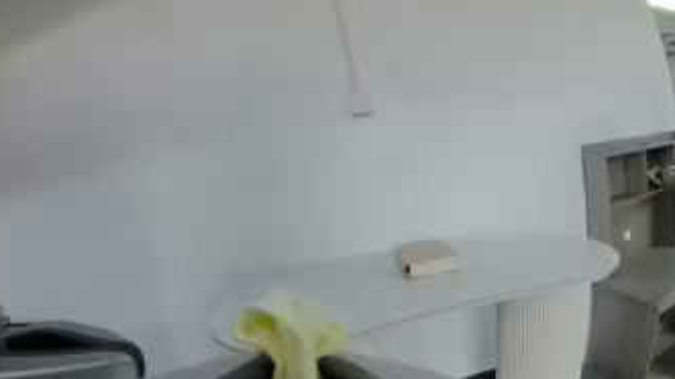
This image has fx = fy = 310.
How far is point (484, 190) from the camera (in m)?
1.14
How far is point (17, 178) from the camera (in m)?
1.21
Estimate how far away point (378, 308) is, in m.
0.70
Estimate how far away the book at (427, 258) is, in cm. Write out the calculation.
Actual size ≈ 17.7 cm
Edges: (396, 262), (455, 255)
Size in the image = √((455 - 396)² + (262 - 255)²) = 59 px
Distance = focal length · actual size / size in the image = 310 · 17.7 / 59 = 93.0 cm
